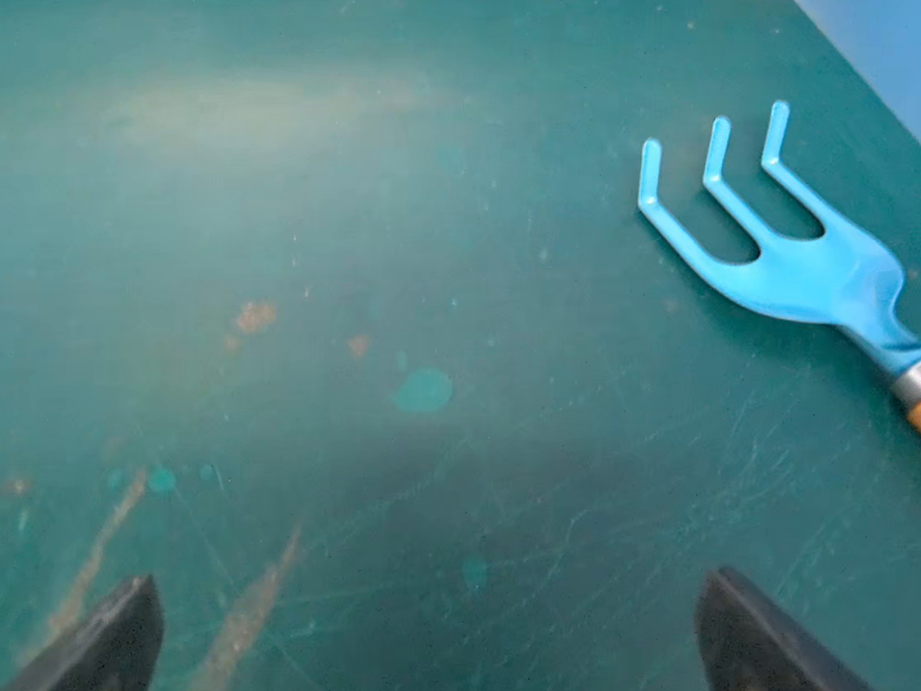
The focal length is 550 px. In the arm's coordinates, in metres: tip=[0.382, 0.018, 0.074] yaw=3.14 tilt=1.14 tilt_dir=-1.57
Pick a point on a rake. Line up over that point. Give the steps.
Rake: pixel (816, 277)
Where the gripper would land: (411, 650)
Offset right in the image ≈ 0.148 m
Offset up in the image ≈ 0.105 m
Image right, in the arm's axes = (cos(yaw), sin(yaw)) = (cos(3.14), sin(3.14)) = (-1.000, 0.002)
Image up, in the arm's axes = (-sin(yaw), cos(yaw)) = (-0.002, -1.000)
Move = offset right × image right + offset up × image up = 0.148 × (-1.000, 0.002) + 0.105 × (-0.002, -1.000) = (-0.148, -0.105) m
Target = tip + move = (0.382, 0.018) + (-0.148, -0.105) = (0.234, -0.087) m
Length of the move = √((-0.148)² + (-0.105)²) = 0.181 m
Lined up to begin with (within 0.02 m)? 0.181 ≥ 0.02, so no
